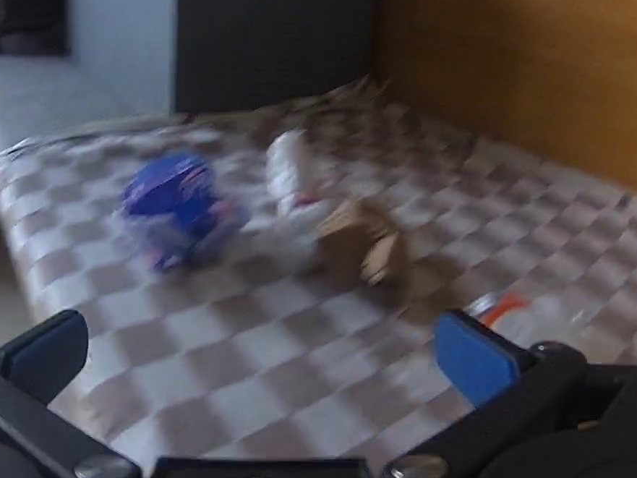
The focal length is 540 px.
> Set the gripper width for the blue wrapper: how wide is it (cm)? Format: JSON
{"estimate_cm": 9.7}
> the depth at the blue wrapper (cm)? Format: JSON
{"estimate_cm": 45.3}
